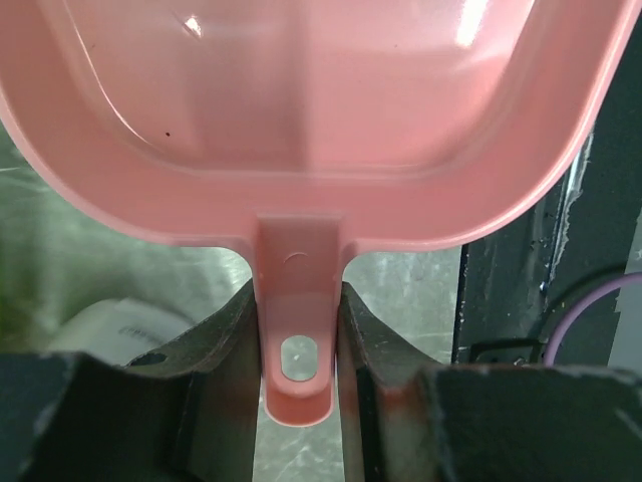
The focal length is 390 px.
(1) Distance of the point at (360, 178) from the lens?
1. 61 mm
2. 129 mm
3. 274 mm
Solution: 2
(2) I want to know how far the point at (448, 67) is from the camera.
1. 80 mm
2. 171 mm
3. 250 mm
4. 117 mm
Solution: 4
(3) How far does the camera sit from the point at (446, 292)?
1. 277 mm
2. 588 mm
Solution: 1
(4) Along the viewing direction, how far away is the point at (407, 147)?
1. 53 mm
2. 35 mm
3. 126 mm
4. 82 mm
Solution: 3
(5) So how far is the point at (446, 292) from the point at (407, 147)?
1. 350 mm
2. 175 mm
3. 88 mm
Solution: 2
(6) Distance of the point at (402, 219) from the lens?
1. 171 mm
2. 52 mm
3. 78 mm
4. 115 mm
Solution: 4
